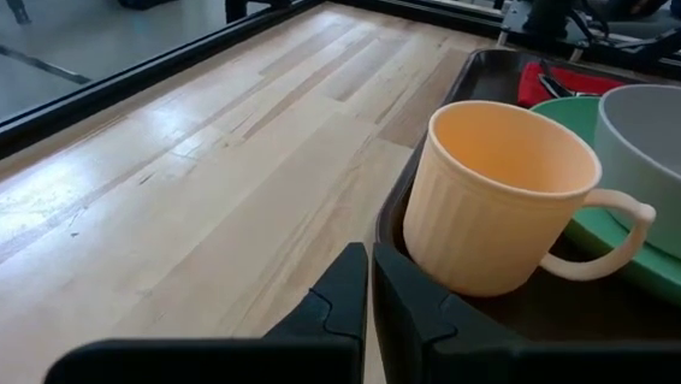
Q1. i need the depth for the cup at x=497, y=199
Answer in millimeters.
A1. 181 mm

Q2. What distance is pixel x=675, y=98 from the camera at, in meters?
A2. 0.315 m

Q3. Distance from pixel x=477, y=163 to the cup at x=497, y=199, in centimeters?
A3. 6.9 cm

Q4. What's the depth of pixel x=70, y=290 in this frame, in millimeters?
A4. 216 mm

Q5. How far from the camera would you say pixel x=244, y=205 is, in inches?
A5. 11.1 in

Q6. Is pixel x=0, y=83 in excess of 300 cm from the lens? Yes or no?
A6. No

